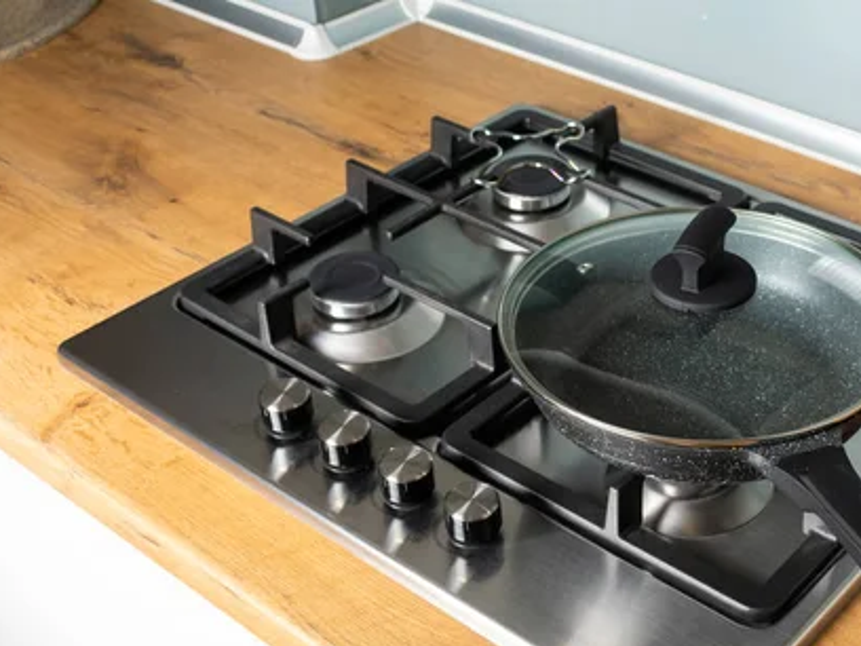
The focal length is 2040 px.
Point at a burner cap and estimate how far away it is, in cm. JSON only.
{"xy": [353, 286], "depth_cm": 148.6}
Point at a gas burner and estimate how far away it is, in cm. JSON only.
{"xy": [374, 334], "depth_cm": 147.7}
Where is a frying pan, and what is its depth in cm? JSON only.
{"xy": [743, 389], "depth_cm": 127.0}
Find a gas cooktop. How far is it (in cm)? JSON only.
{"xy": [484, 446], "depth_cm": 135.0}
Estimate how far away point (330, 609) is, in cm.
127.4
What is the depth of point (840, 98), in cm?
171.6
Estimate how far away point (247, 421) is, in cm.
139.7
